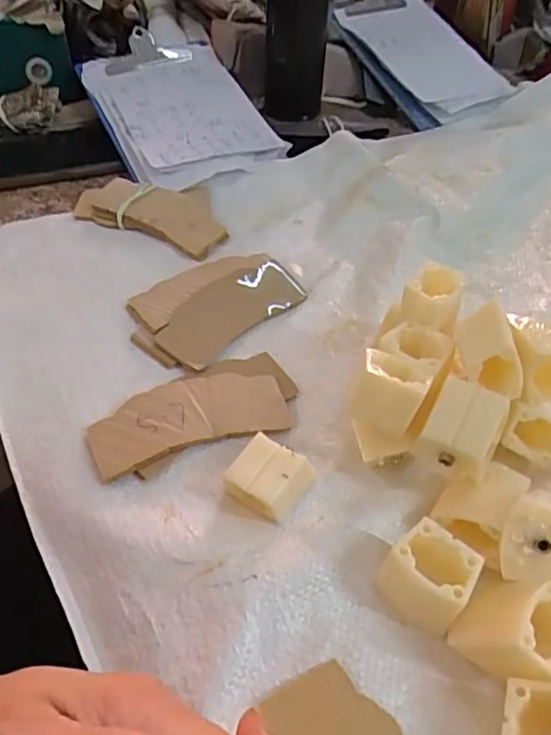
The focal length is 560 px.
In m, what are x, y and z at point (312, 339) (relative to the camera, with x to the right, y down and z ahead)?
(0.025, -0.019, 0.383)

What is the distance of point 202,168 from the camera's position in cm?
50.5

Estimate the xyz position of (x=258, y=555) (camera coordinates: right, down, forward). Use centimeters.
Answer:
(-0.8, 9.0, 27.0)

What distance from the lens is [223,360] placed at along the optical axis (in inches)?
14.39

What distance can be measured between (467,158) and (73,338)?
15.74 inches

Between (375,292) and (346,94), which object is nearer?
(375,292)

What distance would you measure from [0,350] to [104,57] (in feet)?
1.243

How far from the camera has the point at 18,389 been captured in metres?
0.339

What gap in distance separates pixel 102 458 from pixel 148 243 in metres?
0.214

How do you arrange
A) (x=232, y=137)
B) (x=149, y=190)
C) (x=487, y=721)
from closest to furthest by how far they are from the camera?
1. (x=487, y=721)
2. (x=149, y=190)
3. (x=232, y=137)

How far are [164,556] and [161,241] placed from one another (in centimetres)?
27.0

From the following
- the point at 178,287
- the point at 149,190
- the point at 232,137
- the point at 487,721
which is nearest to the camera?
the point at 487,721

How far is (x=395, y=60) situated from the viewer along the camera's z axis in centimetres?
68.1

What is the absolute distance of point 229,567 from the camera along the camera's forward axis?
0.266 m

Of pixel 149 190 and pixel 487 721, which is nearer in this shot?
pixel 487 721

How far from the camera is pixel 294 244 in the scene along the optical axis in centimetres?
46.1

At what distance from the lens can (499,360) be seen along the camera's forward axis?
272 millimetres

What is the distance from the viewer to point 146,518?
0.287m

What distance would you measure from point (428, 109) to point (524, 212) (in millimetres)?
208

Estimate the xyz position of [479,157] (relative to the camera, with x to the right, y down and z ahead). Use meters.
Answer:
(0.196, -0.202, 0.541)

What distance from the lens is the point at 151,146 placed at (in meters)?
0.519

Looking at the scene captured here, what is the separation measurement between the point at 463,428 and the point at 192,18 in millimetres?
576
